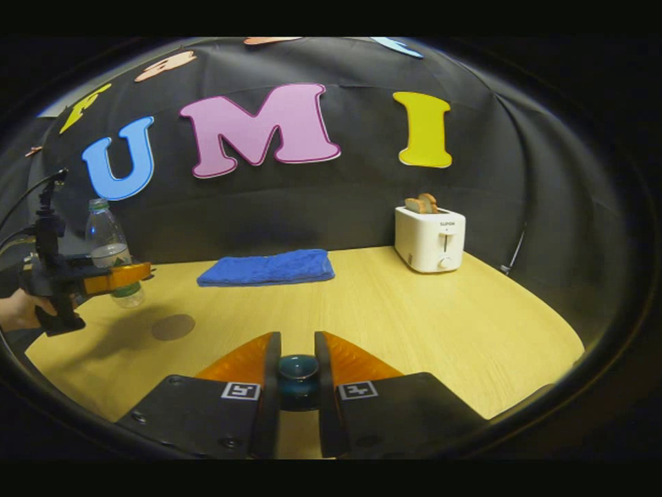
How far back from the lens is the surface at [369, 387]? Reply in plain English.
I'd say 7.1 cm.
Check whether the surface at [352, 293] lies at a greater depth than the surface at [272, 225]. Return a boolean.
False
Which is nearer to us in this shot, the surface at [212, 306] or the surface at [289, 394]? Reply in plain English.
Looks like the surface at [289, 394].
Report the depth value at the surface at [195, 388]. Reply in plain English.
About 5.7 cm from the camera.
